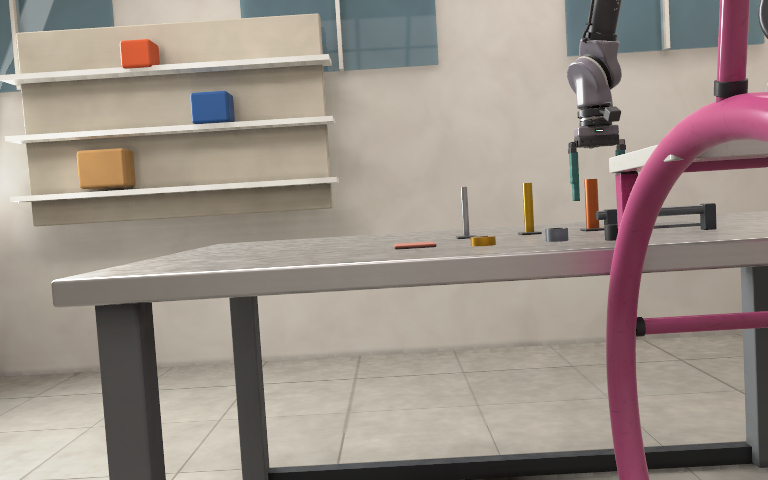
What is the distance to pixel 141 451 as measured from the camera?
1.205 metres

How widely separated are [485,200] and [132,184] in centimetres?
214.1

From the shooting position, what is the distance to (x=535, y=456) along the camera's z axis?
223.3cm

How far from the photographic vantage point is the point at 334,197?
4.124 meters

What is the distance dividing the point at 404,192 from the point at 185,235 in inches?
55.71

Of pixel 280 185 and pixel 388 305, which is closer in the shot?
pixel 280 185

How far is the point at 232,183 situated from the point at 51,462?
174.0 cm

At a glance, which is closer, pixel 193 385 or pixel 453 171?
pixel 193 385

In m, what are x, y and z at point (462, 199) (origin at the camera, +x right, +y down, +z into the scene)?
(0.198, -0.102, 1.648)

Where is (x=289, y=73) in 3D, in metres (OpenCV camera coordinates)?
(-0.558, -0.983, 3.859)

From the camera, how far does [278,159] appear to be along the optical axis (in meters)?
3.886

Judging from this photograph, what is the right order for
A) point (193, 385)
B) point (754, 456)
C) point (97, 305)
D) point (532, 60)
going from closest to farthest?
point (97, 305) < point (754, 456) < point (193, 385) < point (532, 60)

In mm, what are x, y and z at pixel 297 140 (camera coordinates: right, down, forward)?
(-513, -591, 3879)

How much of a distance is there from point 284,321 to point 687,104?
2872 millimetres

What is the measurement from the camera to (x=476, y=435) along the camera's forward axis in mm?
2635

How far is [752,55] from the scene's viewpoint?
4051mm

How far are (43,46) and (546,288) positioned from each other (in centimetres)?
338.3

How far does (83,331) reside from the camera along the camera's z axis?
418.5 centimetres

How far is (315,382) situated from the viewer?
11.801ft

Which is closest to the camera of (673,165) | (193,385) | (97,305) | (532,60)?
(673,165)

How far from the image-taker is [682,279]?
4.128 m

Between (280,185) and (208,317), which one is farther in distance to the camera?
(208,317)

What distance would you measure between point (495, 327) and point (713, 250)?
10.110ft
